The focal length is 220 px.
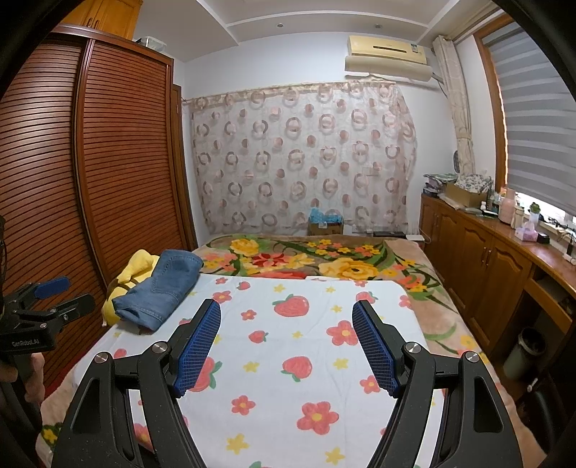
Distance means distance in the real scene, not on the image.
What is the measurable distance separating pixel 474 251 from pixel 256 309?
839mm

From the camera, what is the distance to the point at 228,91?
3.881ft

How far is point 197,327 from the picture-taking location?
0.07 meters

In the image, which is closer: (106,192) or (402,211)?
(106,192)

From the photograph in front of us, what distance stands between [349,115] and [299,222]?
761mm

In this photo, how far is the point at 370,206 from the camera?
134.3 centimetres

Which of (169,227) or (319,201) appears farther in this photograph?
(319,201)

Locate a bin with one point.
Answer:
(522,353)

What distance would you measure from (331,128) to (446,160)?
792mm

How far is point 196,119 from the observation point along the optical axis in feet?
4.13

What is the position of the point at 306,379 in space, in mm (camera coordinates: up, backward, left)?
(-176, -251, -26)

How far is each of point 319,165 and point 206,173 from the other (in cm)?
75.7

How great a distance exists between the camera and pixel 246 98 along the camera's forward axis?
3.880 feet

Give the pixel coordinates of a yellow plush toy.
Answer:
[135, 268]

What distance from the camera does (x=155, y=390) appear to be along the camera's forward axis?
1.50 inches

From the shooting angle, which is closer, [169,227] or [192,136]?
[169,227]

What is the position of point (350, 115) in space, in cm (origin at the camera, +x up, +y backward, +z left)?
(77.5, -114.3, -38.7)

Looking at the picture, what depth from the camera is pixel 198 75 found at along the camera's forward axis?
1136 mm

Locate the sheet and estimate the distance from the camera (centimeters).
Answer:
(299, 360), 28.3 centimeters

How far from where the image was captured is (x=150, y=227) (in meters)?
0.77
